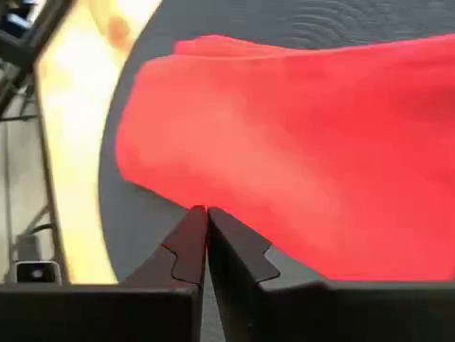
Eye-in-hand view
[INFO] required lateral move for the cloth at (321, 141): right
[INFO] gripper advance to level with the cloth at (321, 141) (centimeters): 7.4
